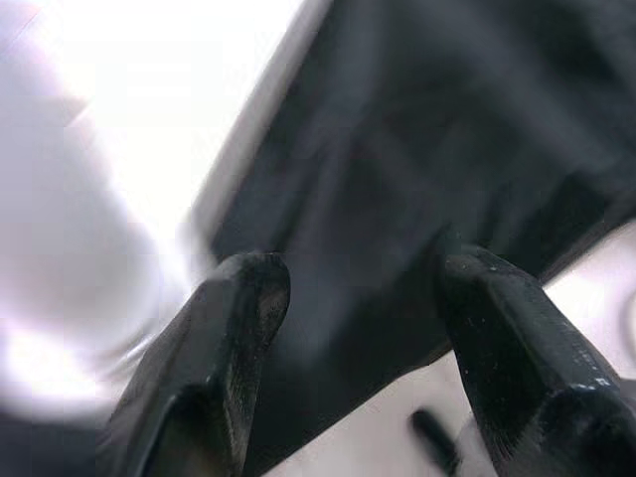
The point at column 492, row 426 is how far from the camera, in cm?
7

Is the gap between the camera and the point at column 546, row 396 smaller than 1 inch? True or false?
false

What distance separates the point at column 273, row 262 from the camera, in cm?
9

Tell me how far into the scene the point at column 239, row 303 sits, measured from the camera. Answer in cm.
7

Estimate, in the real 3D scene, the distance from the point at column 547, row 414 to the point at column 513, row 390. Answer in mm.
7

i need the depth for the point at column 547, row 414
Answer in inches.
2

